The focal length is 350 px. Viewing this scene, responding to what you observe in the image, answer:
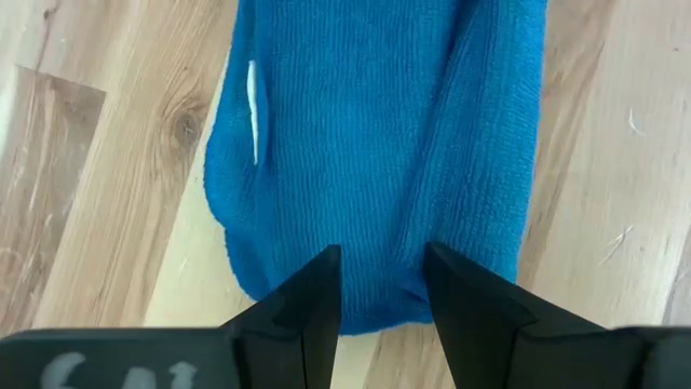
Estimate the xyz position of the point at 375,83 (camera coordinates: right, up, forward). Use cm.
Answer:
(0.9, 3.9, 12.1)

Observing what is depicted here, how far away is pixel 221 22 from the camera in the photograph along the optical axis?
0.451 feet

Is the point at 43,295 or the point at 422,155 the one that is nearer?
the point at 422,155

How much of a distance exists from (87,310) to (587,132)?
20.2 cm

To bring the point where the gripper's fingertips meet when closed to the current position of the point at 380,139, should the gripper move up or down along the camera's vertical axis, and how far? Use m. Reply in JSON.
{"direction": "up", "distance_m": 0.039}

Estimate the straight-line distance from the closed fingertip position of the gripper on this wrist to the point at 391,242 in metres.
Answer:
0.008

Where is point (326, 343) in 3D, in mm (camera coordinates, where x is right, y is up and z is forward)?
(-5, -32, 77)

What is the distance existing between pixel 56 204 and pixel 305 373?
0.14 metres

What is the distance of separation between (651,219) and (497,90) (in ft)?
0.24

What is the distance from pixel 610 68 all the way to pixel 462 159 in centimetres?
6.9

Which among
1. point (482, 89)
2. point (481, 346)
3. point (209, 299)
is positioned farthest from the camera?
point (209, 299)

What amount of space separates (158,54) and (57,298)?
0.347ft

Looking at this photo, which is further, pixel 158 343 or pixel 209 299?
pixel 209 299

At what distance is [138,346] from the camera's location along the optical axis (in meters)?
0.04

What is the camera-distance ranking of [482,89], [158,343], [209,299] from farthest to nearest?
[209,299]
[482,89]
[158,343]

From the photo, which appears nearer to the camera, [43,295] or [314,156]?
[314,156]

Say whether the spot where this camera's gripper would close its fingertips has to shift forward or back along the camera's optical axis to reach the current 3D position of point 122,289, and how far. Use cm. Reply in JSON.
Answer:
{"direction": "forward", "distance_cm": 2.7}

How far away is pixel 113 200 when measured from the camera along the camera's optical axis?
13.8 centimetres

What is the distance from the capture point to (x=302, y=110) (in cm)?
12.0

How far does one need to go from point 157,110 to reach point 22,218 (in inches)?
2.82

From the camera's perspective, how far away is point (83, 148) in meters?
0.14

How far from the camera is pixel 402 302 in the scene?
0.12m

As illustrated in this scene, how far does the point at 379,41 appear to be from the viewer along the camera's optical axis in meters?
0.12

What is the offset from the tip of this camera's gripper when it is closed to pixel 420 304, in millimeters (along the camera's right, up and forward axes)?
(14, -16, 6)

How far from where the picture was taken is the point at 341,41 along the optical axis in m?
0.12

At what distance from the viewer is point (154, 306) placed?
0.444 ft

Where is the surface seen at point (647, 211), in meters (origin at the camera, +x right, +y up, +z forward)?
(0.106, -0.005, 0.123)
